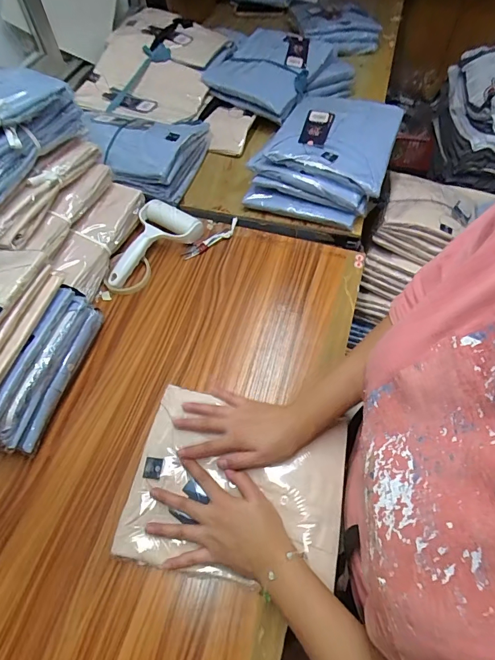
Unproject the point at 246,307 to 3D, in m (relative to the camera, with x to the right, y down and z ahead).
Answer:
(-0.001, -0.038, 0.635)

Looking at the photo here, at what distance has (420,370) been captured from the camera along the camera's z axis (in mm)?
257

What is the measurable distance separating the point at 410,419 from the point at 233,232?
53.5 centimetres

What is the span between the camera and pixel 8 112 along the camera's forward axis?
494mm

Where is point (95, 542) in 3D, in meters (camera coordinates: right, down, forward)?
(-0.182, 0.254, 0.455)

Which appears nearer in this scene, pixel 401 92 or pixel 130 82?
pixel 130 82

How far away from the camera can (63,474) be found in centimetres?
49.9

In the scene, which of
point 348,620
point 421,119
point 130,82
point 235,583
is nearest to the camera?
point 348,620

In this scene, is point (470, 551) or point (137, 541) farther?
point (137, 541)

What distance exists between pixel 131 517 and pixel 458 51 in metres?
2.344

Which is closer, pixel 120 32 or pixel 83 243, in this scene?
pixel 83 243

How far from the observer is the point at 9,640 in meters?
0.407

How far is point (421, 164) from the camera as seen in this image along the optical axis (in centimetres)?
171.1

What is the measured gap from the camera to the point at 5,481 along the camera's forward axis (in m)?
0.500

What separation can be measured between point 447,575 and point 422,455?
0.228 feet

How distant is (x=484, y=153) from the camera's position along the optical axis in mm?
1238

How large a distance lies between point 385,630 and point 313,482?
0.803 ft

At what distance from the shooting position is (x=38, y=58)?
775mm

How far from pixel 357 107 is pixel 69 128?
540mm

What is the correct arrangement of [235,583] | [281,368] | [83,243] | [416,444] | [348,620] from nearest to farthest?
[416,444], [348,620], [235,583], [281,368], [83,243]

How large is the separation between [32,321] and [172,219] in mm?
329

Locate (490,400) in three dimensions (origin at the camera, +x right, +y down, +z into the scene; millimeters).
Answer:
(134, 39, 210)

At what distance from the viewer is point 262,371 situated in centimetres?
57.4
